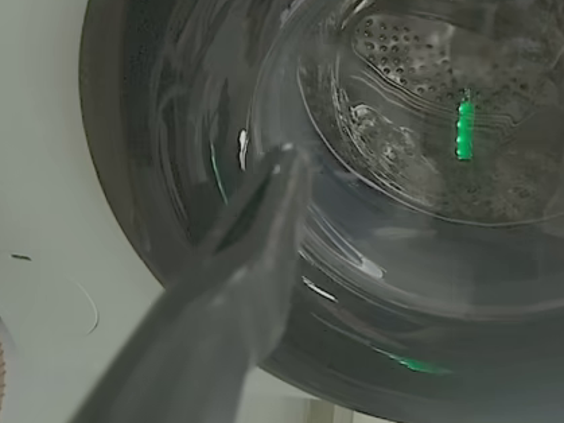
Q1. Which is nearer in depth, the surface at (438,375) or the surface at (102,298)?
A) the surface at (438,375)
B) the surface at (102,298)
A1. A

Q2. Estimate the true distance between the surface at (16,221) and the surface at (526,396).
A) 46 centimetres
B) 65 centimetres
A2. A

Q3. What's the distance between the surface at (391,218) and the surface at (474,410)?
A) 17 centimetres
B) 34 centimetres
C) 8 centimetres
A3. A

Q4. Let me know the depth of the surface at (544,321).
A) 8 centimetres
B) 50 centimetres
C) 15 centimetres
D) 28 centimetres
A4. B

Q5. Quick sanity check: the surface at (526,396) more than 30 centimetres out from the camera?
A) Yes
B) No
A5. A

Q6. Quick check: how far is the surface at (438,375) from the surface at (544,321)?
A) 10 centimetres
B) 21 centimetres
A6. A

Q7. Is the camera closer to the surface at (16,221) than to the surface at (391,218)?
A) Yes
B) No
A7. B

